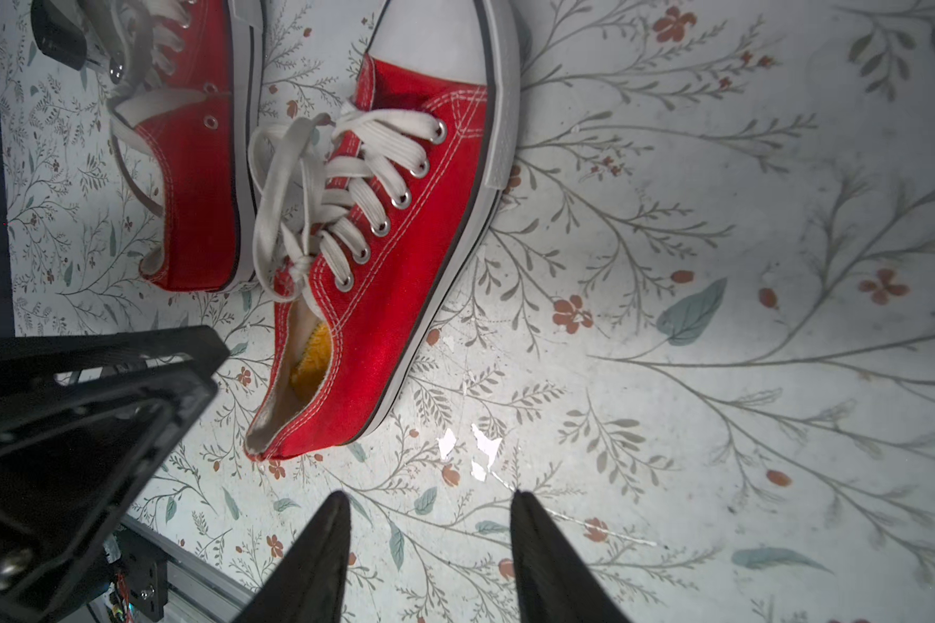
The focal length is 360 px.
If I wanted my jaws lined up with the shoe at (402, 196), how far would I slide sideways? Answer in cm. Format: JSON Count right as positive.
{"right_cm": -1.6}

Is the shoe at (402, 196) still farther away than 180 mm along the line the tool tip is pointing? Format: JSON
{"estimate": false}

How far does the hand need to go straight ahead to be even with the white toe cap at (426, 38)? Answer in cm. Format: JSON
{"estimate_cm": 14.0}

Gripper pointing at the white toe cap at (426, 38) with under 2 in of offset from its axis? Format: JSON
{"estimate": false}

